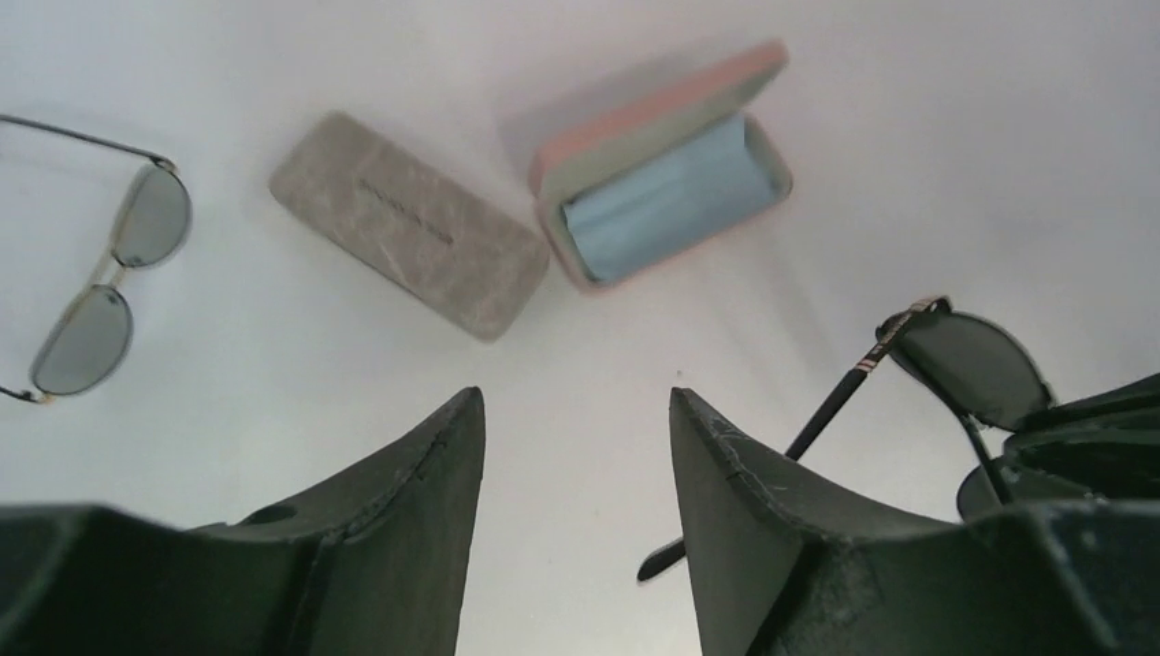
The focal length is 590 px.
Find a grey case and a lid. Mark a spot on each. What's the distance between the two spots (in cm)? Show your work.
Grey case: pixel (408, 222), depth: about 33.8 cm
Lid: pixel (610, 144), depth: about 31.5 cm
Offset across the image: about 12.1 cm
Depth offset = 33.8 - 31.5 = 2.3 cm
Straight-line distance = sqrt(offset across the image^2 + depth offset^2) = sqrt(12.1^2 + 2.3^2) = 12.3 cm
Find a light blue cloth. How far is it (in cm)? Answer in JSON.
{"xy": [702, 187], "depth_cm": 39.5}
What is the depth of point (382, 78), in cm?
39.5
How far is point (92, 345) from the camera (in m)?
0.310
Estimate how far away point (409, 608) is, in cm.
8.1
